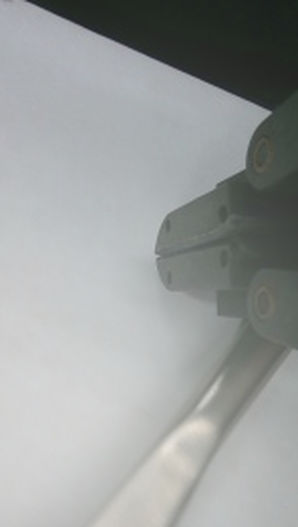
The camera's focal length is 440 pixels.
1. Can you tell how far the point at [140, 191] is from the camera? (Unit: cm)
11.6
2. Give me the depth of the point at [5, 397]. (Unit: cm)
9.7
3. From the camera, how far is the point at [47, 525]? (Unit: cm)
8.9
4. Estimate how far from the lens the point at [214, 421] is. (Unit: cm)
7.9
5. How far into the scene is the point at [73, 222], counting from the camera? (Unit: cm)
11.2
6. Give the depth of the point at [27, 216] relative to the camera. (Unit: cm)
11.2
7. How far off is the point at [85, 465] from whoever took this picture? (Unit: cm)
9.3
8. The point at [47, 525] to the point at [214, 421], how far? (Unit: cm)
4.4
